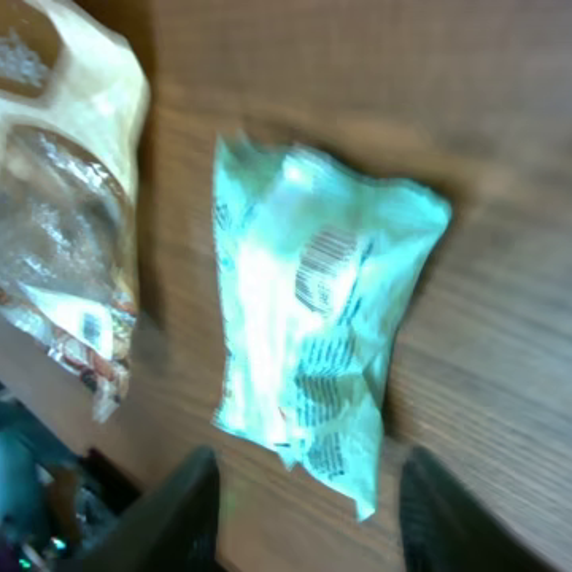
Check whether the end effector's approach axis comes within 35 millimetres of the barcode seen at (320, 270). Yes.
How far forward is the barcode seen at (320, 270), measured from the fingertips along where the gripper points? About 60 millimetres.
